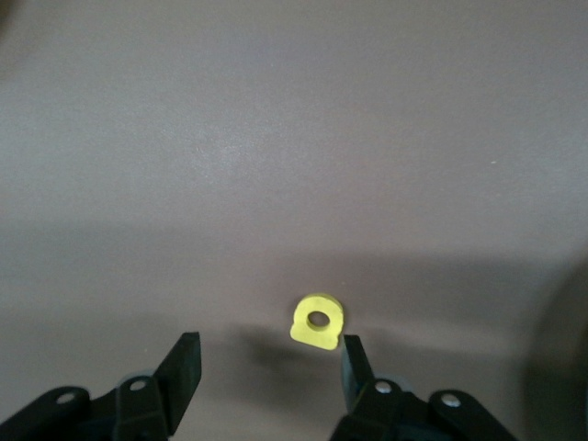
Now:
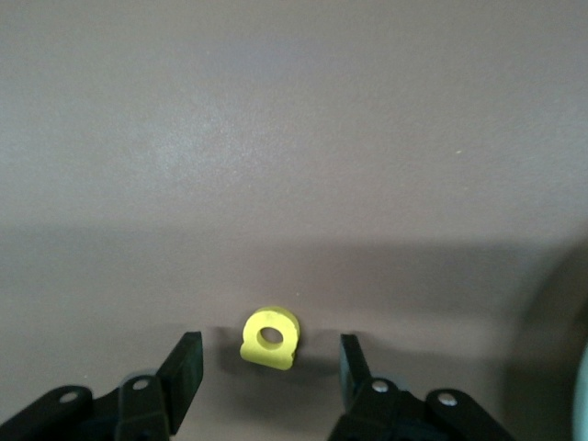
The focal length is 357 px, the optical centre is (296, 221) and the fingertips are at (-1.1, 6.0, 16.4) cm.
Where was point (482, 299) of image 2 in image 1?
[498, 305]
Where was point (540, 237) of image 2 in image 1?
[564, 240]
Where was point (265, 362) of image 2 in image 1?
[313, 342]
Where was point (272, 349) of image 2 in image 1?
[319, 330]
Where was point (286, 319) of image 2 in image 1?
[333, 304]
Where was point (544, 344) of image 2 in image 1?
[557, 350]
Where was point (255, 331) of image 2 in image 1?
[305, 314]
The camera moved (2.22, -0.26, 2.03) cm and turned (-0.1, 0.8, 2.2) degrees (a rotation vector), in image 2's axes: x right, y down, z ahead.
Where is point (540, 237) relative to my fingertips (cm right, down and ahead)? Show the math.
Same point in image 1: (564, 240)
Lens distortion: small
Corrected for the turn = (564, 240) rotated by (0.1, -0.8, -2.2) degrees = (557, 229)
Shift in x = 557 - 540 = 17 px
Pixels from centre = 557 - 296 = 261 px
Depth = (focal length * move right - pixels from centre * move ahead) / shift = (357 * 2.22 - 261 * 2.03) / 17 = (792.54 - 529.83) / 17 = 262.71 / 17 = 15.5 cm
Right of the camera = (x - centre x) * depth / focal length = (540 - 296) * 15.5 / 357 = 10.6 cm
Down from the camera = (y - centre y) * depth / focal length = (237 - 221) * 15.5 / 357 = 0.7 cm
Offset = (right, down, depth) - fingertips = (10.6, 0.7, 15.5) - (-1.1, 6.0, 16.4) = (11.7, -5.3, -0.9) cm
If I closed now, would that point be between the fingertips? no
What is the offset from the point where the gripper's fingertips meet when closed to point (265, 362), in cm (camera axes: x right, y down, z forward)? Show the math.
Same point in image 1: (313, 342)
Lens distortion: small
Corrected for the turn = (313, 342) rotated by (0.1, -0.8, -2.2) degrees = (313, 341)
Shift in x = 313 - 265 = 48 px
Pixels from centre = 313 - 296 = 17 px
Depth = (focal length * move right - pixels from centre * move ahead) / shift = (357 * 2.22 - 17 * 2.03) / 48 = (792.54 - 34.51) / 48 = 758.03 / 48 = 15.8 cm
Right of the camera = (x - centre x) * depth / focal length = (265 - 296) * 15.8 / 357 = -1.4 cm
Down from the camera = (y - centre y) * depth / focal length = (362 - 221) * 15.8 / 357 = 6.2 cm
Offset = (right, down, depth) - fingertips = (-1.4, 6.2, 15.8) - (-1.1, 6.0, 16.4) = (-0.3, 0.2, -0.6) cm
If I closed now, would that point be between the fingertips? yes
